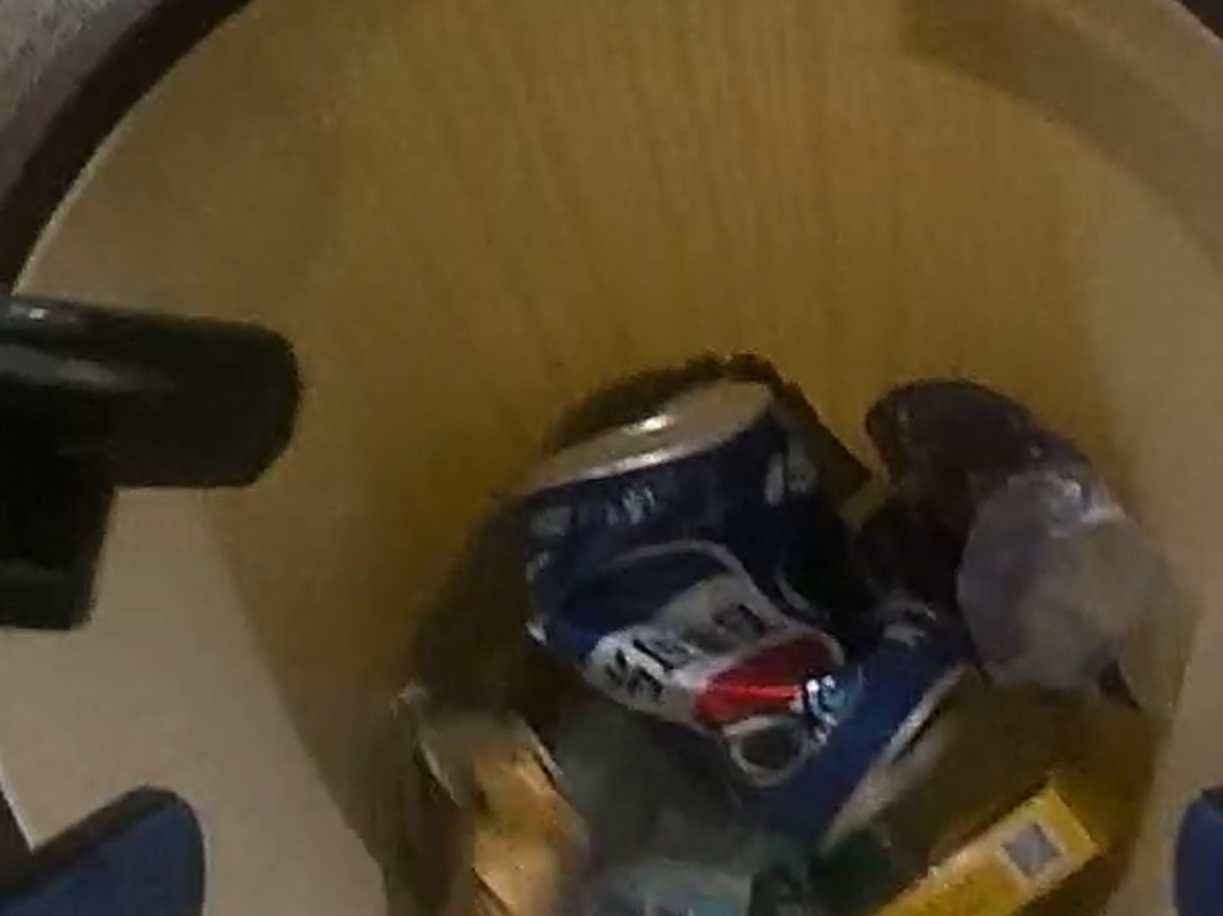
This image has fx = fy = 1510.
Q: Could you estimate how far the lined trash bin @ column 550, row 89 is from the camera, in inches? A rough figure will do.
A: 12 in.
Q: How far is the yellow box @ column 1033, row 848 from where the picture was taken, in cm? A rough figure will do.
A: 32 cm.
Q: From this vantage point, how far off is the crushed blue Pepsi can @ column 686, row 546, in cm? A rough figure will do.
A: 33 cm.
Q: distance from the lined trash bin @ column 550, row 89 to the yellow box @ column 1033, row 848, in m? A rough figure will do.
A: 0.20 m.
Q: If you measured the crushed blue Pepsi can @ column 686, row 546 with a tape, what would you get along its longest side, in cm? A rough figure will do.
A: 10 cm.
